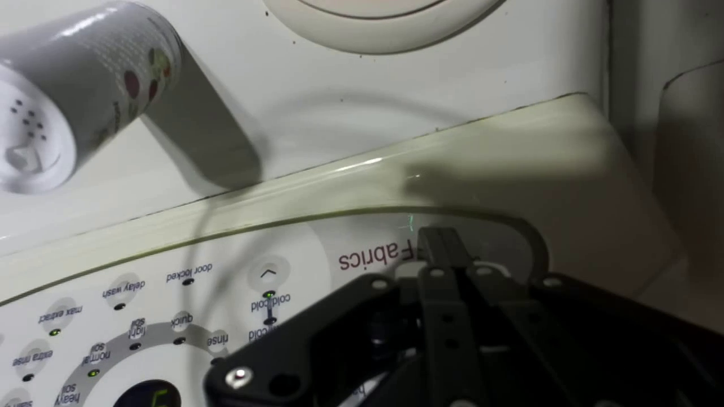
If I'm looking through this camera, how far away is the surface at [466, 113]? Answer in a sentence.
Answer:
The surface at [466, 113] has a depth from the camera of 20.5 cm.
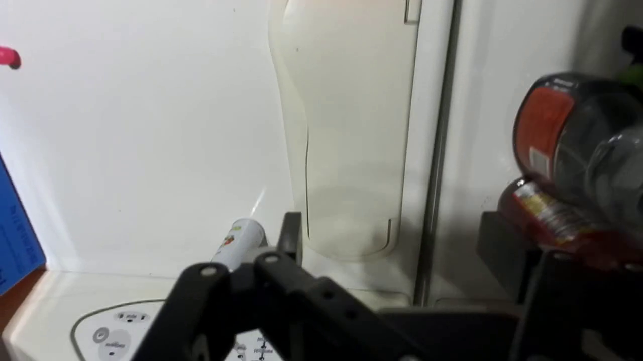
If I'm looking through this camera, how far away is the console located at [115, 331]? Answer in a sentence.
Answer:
The console located at [115, 331] has a depth from the camera of 44.5 cm.
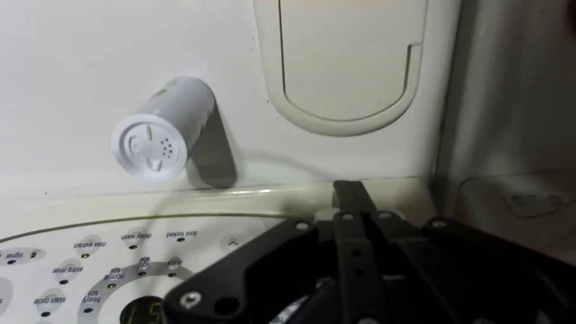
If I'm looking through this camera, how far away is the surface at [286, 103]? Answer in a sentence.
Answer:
The surface at [286, 103] has a depth from the camera of 26.1 cm.
